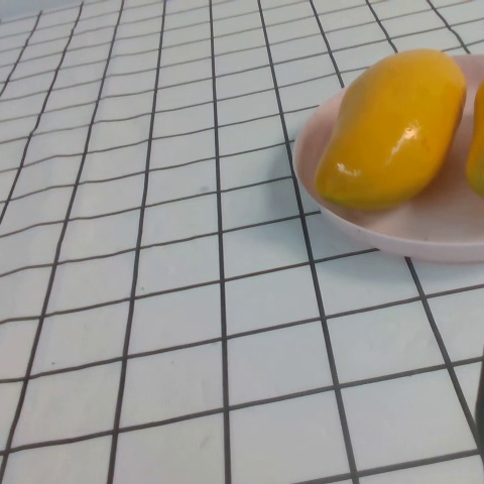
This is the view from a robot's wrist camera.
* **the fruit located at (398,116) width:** 6.1 centimetres.
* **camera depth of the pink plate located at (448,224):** 31.6 centimetres.
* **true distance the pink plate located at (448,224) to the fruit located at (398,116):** 6.1 centimetres.
